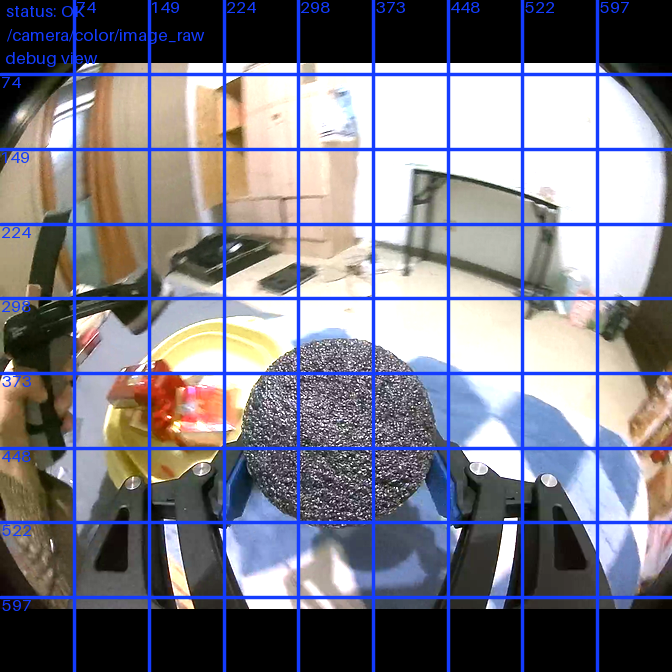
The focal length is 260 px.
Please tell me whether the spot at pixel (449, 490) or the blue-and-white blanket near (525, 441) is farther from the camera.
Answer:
the blue-and-white blanket near (525, 441)
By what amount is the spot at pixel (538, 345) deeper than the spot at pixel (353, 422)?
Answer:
118.3 centimetres
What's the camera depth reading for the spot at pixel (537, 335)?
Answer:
133.0 centimetres
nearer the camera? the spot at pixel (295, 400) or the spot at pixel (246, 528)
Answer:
the spot at pixel (295, 400)
